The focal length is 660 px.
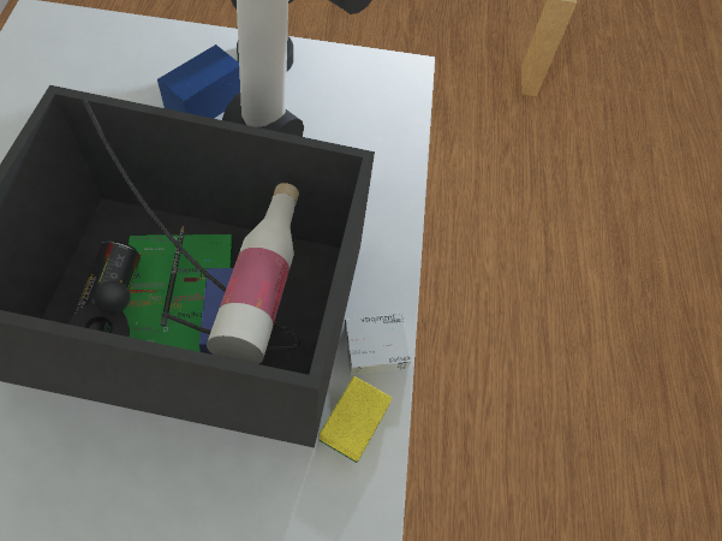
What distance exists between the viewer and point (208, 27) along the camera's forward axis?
1.171 meters

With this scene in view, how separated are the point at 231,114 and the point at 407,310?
14.62 inches

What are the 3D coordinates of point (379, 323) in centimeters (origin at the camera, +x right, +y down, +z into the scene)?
(2.5, 7.1, 88.6)

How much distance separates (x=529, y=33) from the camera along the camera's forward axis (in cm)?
262.7

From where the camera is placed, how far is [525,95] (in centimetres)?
245.4

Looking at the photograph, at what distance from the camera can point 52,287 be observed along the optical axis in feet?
2.914

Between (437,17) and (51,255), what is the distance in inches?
84.80

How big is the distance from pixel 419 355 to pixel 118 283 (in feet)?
4.058

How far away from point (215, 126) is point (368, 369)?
0.362 metres

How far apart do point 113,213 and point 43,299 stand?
16.2 cm

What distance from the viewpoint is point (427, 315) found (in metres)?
1.976

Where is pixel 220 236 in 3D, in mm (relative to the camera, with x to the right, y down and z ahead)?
(-198, -49, 932)

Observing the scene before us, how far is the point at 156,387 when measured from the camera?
73.3cm

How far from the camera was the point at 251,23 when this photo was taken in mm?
761

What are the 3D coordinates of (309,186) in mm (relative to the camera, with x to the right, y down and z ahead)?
(-67, -108, 849)

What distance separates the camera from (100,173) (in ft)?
3.013

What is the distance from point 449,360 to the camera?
191.3cm
